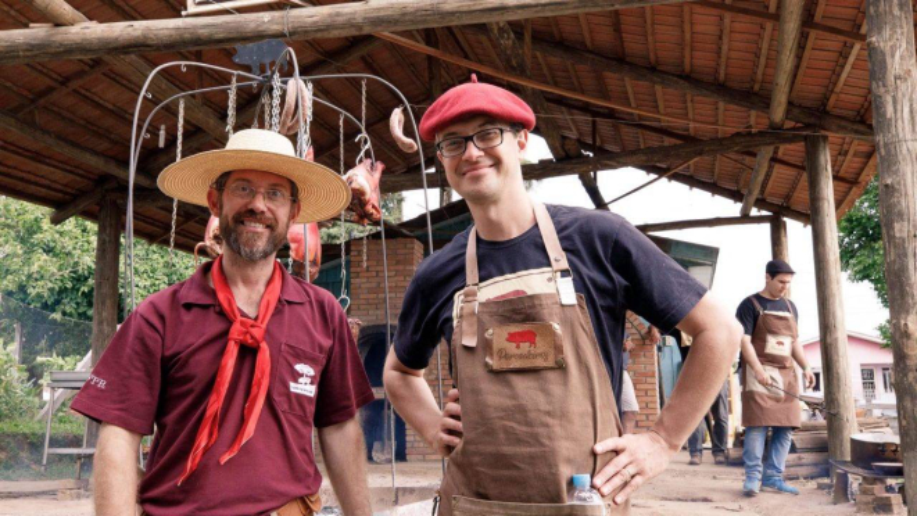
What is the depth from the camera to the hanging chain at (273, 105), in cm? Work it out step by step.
Edge pixels: (277, 71), (273, 130)
Physical size parallel to the image plane ~ 28.5 cm
Size in the image = sqrt((277 - 273)**2 + (130 - 71)**2) = 59 px
Focal length ~ 770 px
Distance from the camera = focal length * physical size / size in the image = 770 * 28.5 / 59 = 371.9 cm
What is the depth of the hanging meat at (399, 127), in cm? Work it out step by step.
Edge pixels: (394, 108), (412, 153)
Physical size parallel to the image plane ~ 23.7 cm
Size in the image = sqrt((412 - 394)**2 + (153 - 108)**2) = 48 px
Distance from the camera = focal length * physical size / size in the image = 770 * 23.7 / 48 = 380.2 cm
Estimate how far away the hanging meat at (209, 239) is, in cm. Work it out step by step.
Edge pixels: (212, 214), (212, 258)
Physical size parallel to the image plane ~ 23.7 cm
Size in the image = 258 - 214 = 44 px
Distance from the camera = focal length * physical size / size in the image = 770 * 23.7 / 44 = 414.8 cm
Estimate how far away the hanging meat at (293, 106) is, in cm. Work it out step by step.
Edge pixels: (299, 77), (288, 135)
Physical size parallel to the image plane ~ 27.5 cm
Size in the image = sqrt((299 - 288)**2 + (135 - 77)**2) = 59 px
Distance from the camera = focal length * physical size / size in the image = 770 * 27.5 / 59 = 358.9 cm
